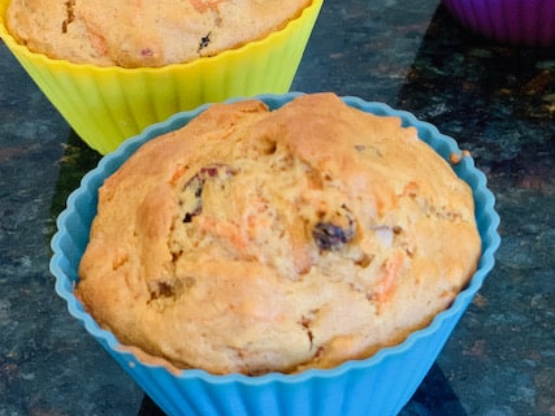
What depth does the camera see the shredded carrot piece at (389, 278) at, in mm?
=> 237 mm.
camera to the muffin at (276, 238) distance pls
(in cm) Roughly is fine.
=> 24 cm.
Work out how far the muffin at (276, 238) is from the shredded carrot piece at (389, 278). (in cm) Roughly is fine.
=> 2 cm.
